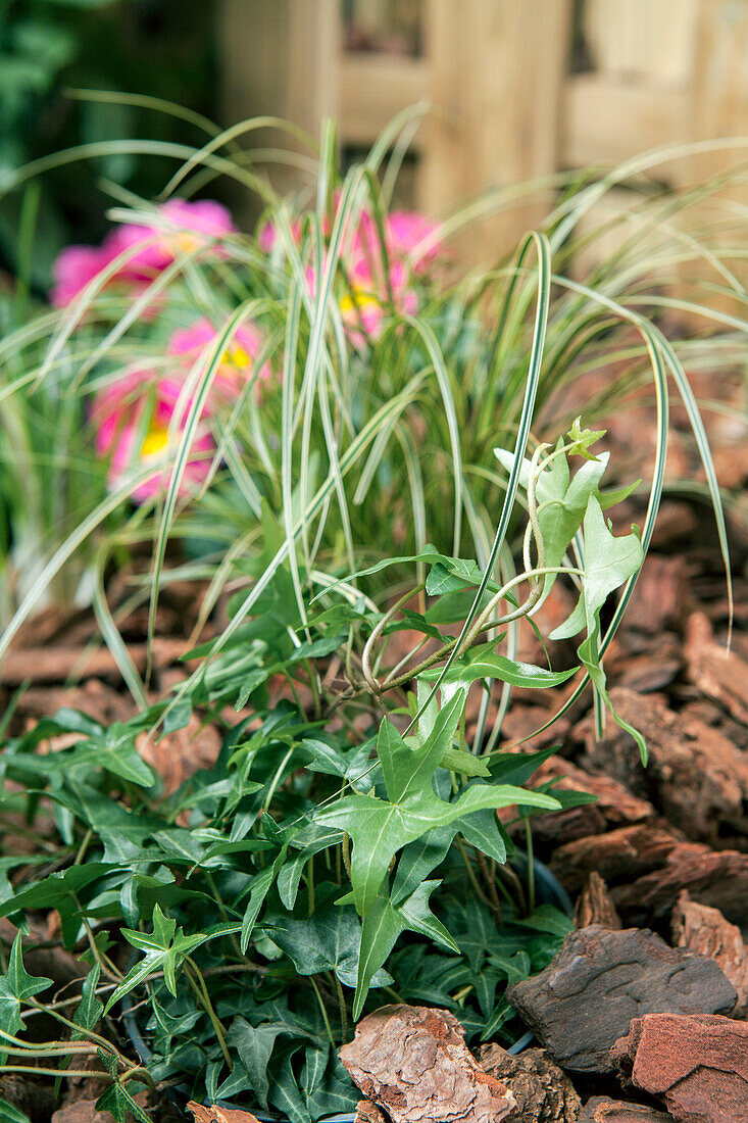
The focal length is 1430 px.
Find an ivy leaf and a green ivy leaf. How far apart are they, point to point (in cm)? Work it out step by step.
Ivy leaf: pixel (595, 592), depth ≈ 38.6 cm
Green ivy leaf: pixel (410, 804), depth ≈ 38.9 cm
Gap in the image plane ≈ 7.6 cm
Depth gap = 38.9 - 38.6 = 0.3 cm
Straight-line distance = √(gap in the image plane² + depth gap²) = √(7.6² + 0.3²) = 7.6 cm
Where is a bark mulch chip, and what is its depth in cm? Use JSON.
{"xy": [612, 991], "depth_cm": 42.0}
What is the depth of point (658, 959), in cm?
42.8
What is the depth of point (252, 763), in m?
0.438
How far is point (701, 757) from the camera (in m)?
0.511
